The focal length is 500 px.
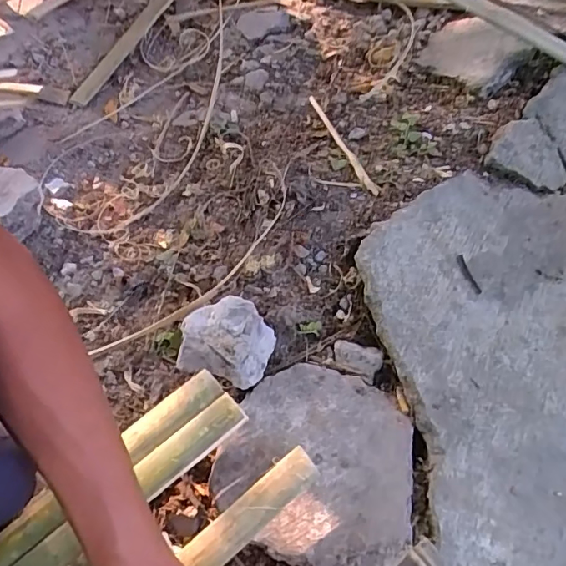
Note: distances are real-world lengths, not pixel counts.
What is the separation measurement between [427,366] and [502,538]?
17.8 centimetres

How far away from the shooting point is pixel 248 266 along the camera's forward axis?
59.7 cm

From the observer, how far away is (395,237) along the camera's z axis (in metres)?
0.578

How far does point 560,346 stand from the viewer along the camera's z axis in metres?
0.555

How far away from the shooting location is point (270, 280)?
594 mm

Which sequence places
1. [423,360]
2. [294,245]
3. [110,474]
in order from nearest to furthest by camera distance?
[110,474] < [423,360] < [294,245]

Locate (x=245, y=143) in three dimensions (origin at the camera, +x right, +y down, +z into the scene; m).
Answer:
(-0.056, -0.205, 0.728)

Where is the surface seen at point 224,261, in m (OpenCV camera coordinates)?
(-0.076, -0.027, 0.640)

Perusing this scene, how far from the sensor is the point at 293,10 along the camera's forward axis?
2.922ft

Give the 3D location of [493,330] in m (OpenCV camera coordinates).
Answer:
(0.236, 0.053, 0.556)

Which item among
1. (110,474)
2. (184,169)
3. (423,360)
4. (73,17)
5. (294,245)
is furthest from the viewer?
(73,17)

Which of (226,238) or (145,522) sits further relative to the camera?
(226,238)

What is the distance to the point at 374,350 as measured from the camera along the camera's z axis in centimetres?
56.6

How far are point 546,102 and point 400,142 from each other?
0.661 feet

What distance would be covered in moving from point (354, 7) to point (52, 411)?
839 mm

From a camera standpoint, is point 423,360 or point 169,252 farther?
point 169,252

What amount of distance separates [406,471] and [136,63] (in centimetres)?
79.0

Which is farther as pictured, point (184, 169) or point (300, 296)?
point (184, 169)

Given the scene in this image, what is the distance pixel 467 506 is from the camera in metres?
0.495

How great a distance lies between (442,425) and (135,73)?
0.757 m

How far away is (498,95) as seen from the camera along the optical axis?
2.243 ft

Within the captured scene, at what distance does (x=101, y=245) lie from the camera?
2.237 feet

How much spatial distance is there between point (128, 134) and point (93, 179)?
10.3 centimetres
